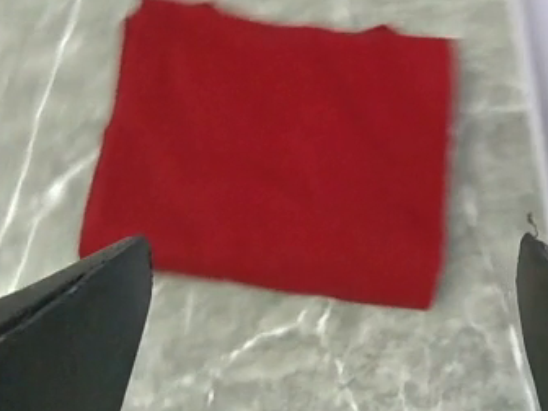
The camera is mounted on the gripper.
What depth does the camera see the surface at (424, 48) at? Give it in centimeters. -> 47.8 cm
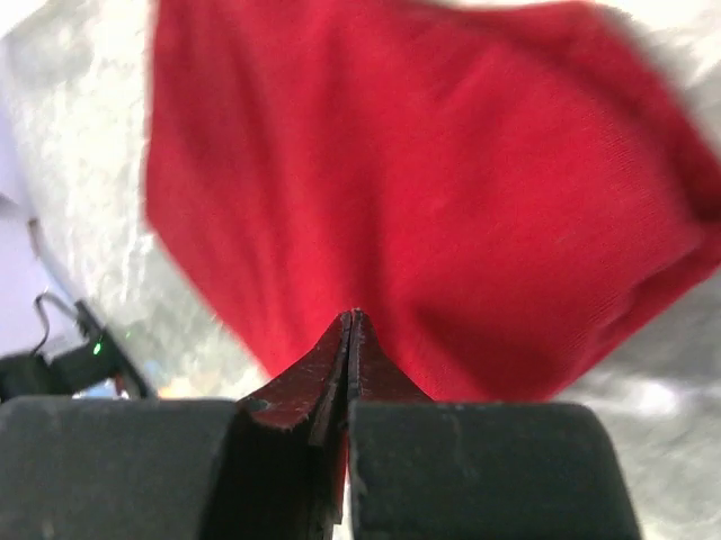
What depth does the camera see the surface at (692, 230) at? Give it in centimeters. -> 10.8 cm
